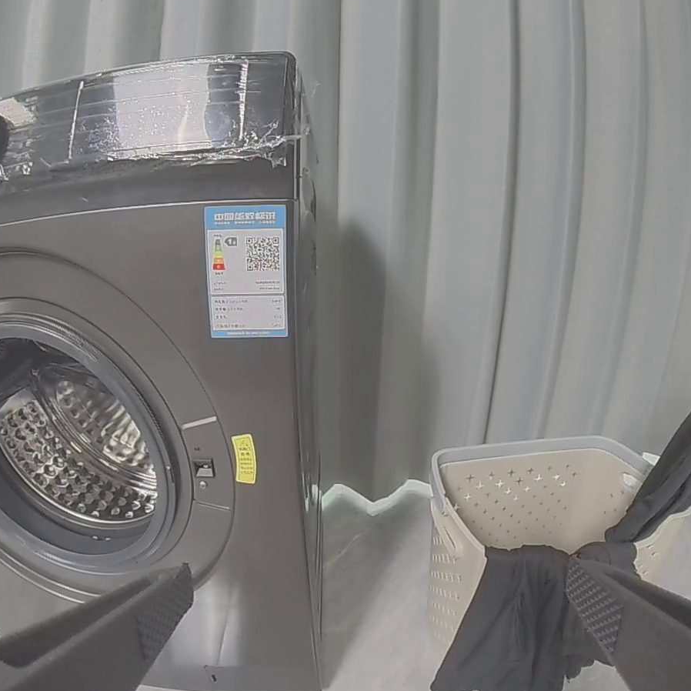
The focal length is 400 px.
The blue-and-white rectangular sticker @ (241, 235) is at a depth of 30.7 centimeters.
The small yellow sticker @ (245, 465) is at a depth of 37.6 centimeters.
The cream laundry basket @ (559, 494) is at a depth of 71.8 centimeters.
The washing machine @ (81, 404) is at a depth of 61.9 centimeters.
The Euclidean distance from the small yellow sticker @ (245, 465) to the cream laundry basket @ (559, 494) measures 61.7 centimeters.
